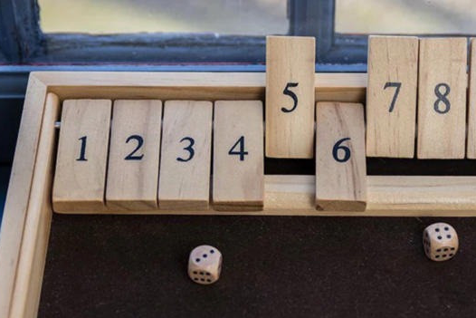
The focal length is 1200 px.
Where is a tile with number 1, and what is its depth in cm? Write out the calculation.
Location: (81, 156)
Edge pixels: (75, 211), (89, 99)
Apparent size = √((89 - 75)² + (211 - 99)²) = 113 px
Actual size ≈ 5.1 cm
Depth = focal length · actual size / apparent size = 1200 · 5.1 / 113 = 54.2 cm
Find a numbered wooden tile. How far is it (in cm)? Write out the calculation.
Location: (290, 97)
Edge pixels: (290, 37), (290, 158)
Apparent size = 158 - 37 = 121 px
Actual size ≈ 5.5 cm
Depth = focal length · actual size / apparent size = 1200 · 5.5 / 121 = 54.5 cm
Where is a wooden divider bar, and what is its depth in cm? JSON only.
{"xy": [394, 197], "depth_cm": 54.9}
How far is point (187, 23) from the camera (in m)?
0.664
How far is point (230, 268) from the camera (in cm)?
54.4
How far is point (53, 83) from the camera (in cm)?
55.9
